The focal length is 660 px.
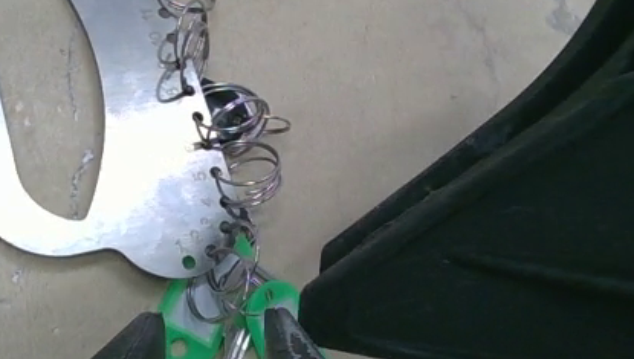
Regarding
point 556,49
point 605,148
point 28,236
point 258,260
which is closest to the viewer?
point 605,148

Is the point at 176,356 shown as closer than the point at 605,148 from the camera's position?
No

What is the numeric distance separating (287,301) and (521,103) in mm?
98

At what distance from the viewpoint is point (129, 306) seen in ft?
0.613

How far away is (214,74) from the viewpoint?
0.766ft

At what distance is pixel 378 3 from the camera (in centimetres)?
29.6

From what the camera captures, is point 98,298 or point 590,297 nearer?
point 590,297

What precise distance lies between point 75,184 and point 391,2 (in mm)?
172

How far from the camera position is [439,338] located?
0.431 ft

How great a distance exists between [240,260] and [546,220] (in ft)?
0.358

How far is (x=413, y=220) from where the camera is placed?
129 millimetres

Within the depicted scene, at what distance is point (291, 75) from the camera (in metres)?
0.253

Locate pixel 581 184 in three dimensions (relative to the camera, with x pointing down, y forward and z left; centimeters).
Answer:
(0.1, 12.1, -4.6)

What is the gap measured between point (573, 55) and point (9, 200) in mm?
148

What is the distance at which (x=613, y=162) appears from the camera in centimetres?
12.0

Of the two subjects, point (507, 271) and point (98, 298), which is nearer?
point (507, 271)

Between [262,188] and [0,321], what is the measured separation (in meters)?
0.096

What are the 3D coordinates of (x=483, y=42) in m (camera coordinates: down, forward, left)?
(-0.066, 0.330, -0.079)

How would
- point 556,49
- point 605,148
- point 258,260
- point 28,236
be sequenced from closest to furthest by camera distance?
point 605,148 → point 28,236 → point 258,260 → point 556,49

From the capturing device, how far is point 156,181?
0.202m

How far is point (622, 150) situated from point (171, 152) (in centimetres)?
13.4

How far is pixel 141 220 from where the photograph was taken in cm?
19.5

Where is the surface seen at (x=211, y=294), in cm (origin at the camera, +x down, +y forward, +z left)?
(3.5, 19.9, 3.3)
